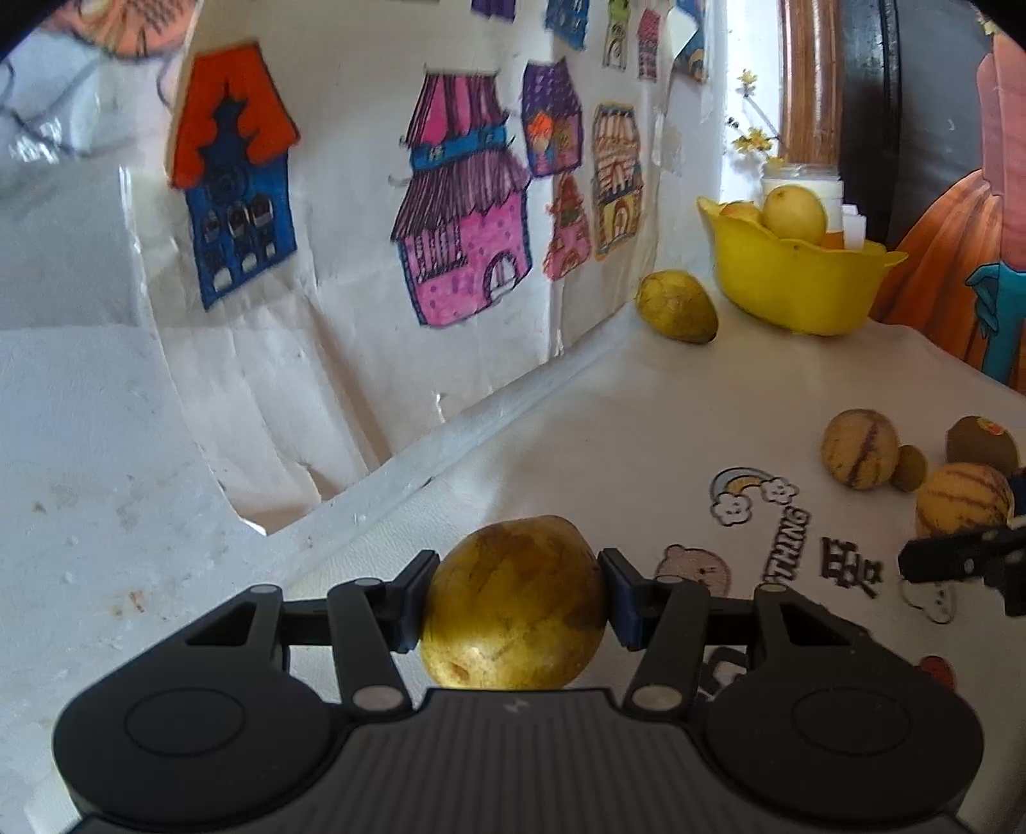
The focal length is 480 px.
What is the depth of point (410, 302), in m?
0.182
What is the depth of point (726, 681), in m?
0.146
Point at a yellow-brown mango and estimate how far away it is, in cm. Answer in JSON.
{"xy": [513, 604], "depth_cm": 10.7}
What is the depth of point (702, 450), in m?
0.257
